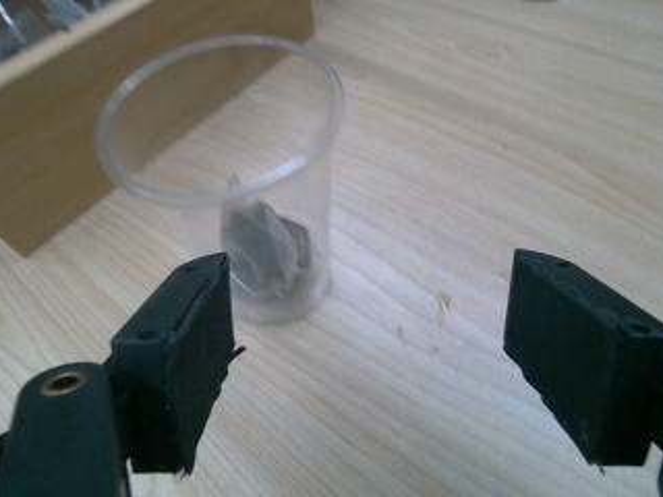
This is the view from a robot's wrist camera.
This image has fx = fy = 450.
the point at (164,346) z-depth:
65 millimeters.
the dark tea bag depth:
148 millimeters.
cup pixel:
(237,195)
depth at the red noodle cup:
Red noodle cup not visible.
